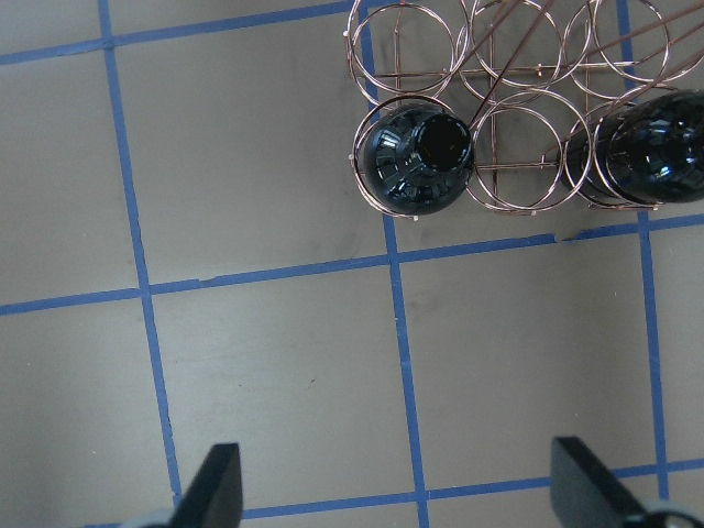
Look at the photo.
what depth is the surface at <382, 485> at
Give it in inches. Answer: I'd estimate 20.0 in.
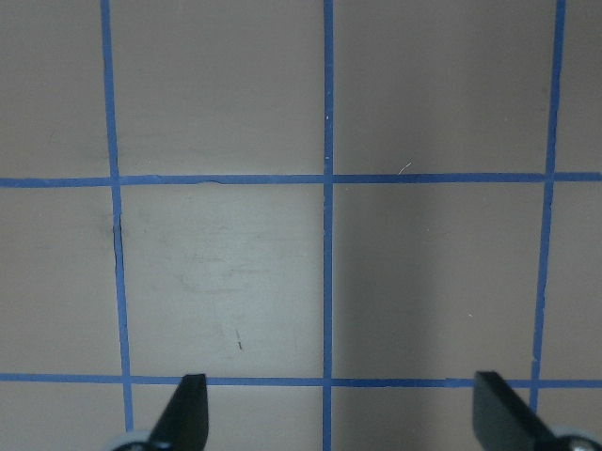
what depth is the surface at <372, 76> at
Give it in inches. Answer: I'd estimate 18.4 in.
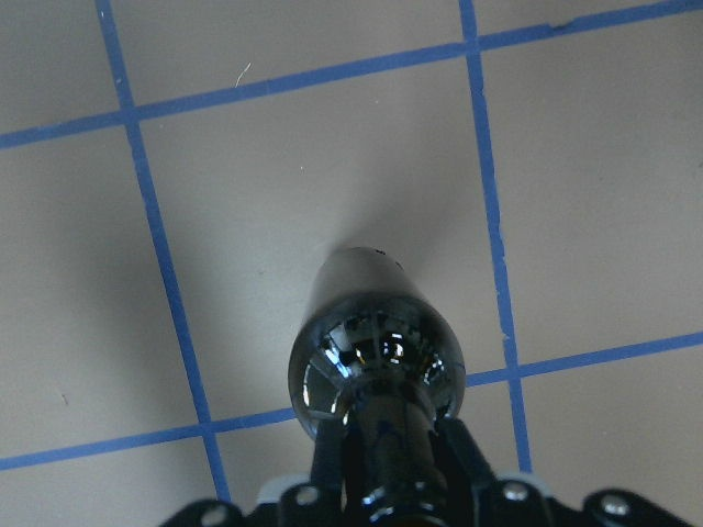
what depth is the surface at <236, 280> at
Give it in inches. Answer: I'd estimate 14.7 in.
